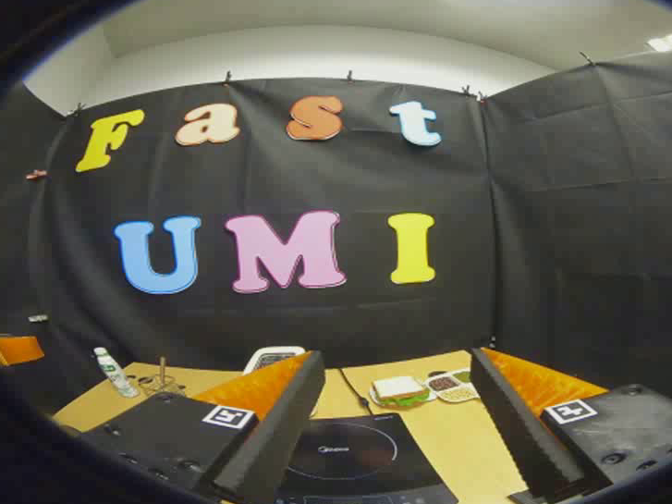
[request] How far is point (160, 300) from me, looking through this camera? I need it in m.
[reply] About 0.768 m from the camera.
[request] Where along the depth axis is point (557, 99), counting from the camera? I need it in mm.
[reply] 550 mm.
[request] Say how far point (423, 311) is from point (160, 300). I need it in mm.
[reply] Estimated: 905 mm.
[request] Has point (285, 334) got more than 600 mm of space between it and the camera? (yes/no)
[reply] yes
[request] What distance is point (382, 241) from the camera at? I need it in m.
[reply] Roughly 0.871 m.
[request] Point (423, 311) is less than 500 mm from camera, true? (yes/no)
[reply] no
